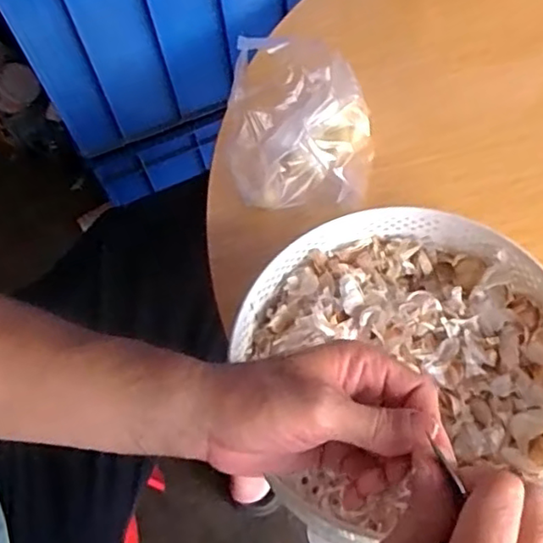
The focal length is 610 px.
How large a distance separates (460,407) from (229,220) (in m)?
0.26

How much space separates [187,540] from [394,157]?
65.0 centimetres

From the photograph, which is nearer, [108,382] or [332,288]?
[108,382]

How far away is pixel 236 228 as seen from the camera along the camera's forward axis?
0.55m

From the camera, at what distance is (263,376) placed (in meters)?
0.32

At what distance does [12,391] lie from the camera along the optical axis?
1.199 feet

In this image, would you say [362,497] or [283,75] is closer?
[362,497]

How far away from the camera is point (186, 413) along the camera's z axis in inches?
12.65

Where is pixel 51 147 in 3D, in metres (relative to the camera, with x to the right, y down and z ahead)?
(-0.445, -0.251, 1.259)

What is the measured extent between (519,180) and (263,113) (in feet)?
0.80

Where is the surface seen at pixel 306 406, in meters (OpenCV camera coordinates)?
(0.017, 0.064, 0.293)

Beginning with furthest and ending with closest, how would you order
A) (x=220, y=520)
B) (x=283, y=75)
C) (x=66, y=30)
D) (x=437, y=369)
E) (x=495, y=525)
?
(x=220, y=520)
(x=66, y=30)
(x=283, y=75)
(x=437, y=369)
(x=495, y=525)

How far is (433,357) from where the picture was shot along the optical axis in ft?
1.42

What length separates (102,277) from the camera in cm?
60.8

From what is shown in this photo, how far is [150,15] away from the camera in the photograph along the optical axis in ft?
2.38

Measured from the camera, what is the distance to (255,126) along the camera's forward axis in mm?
578

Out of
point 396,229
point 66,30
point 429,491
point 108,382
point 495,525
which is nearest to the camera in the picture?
point 495,525

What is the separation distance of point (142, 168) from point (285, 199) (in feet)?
1.32

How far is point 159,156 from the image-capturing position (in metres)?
0.87

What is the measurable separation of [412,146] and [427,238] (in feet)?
0.43

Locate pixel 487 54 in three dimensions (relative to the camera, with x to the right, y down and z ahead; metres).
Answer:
(0.227, -0.228, 0.627)

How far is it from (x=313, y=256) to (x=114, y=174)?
0.48m

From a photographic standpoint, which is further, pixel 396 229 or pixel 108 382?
pixel 396 229
